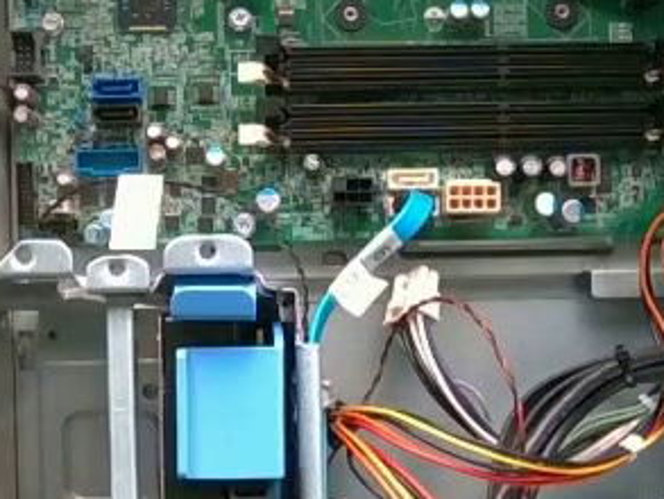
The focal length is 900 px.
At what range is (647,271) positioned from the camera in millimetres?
311

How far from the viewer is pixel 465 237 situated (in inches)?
12.71

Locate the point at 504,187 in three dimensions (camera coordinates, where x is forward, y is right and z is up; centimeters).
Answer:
(32.1, 6.0, 2.1)

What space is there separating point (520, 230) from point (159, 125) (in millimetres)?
131

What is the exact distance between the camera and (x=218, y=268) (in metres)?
0.17

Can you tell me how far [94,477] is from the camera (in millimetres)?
319

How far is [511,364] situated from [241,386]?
0.588ft

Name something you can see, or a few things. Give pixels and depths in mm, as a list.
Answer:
- disk [227,411]: 174 mm

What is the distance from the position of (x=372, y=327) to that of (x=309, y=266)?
3.2 cm

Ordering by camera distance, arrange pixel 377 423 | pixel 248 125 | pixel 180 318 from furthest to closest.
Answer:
pixel 248 125, pixel 377 423, pixel 180 318

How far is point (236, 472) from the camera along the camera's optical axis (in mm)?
173

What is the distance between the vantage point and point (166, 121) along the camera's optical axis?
1.035 feet

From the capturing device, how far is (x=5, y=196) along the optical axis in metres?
0.31

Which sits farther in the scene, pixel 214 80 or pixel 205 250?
pixel 214 80

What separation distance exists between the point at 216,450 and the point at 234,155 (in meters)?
0.16

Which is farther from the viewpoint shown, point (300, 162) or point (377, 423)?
point (300, 162)

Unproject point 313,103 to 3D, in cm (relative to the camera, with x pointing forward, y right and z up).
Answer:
(31.8, -0.7, 5.0)

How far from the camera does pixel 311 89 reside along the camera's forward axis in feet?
1.03
